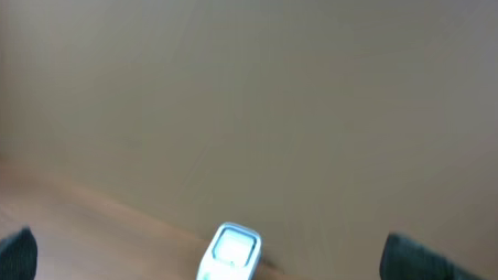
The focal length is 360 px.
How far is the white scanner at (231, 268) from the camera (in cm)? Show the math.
Physical span ≈ 9.3 cm
Edges: (203, 259), (252, 276)
Apparent span = √((252 - 203)² + (276 - 259)²) = 52 px
Depth = focal length · physical span / apparent span = 360 · 9.3 / 52 = 64.4 cm
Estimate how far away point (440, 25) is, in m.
0.555
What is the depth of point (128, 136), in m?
0.850
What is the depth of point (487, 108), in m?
0.550
